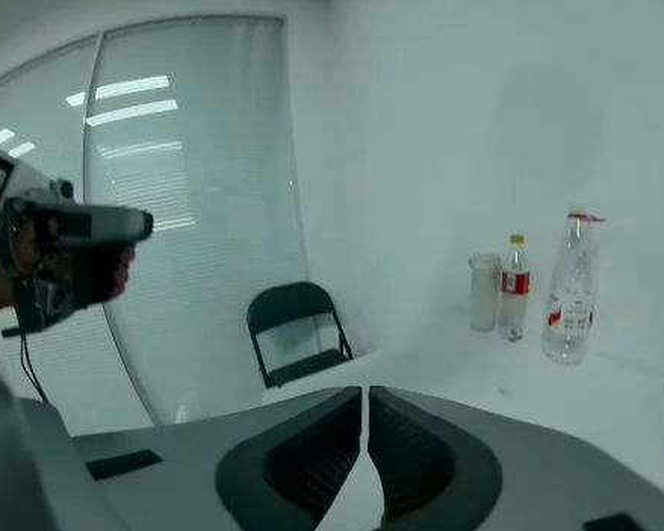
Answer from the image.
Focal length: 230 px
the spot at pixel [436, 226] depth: 26.2 inches
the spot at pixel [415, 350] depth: 19.1 inches
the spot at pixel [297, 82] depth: 43.5 inches
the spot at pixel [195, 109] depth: 38.5 inches
